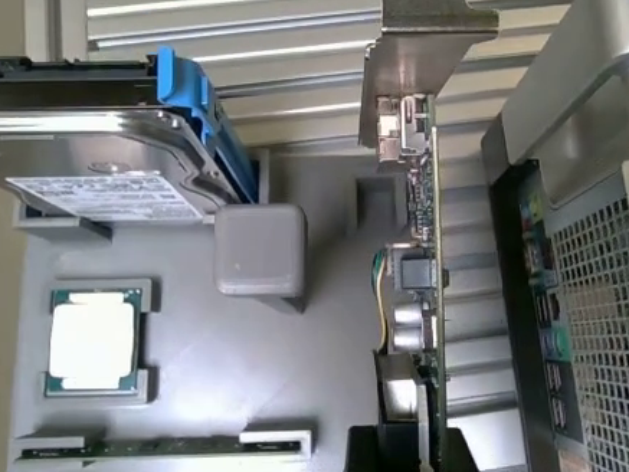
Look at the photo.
Would the processor at (92, 338) be more than 61 cm from the camera in this shot?
No.
Please tell me the depth of the memory stick at (148, 446) as seen from the camera.
29.1 cm.
Which sits further from the lens, the surface at (184, 288) or the hard drive at (78, 157)?
The surface at (184, 288).
camera to the surface at (94, 287) distance pls
30.9 cm.
Tell me if the surface at (305, 147) is farther away than the surface at (589, 82).
Yes.
Range to the surface at (79, 353)?
29.8 cm.
Judging from the image, how far is the memory stick at (148, 446) from the processor at (92, 338)?
6.2 cm.
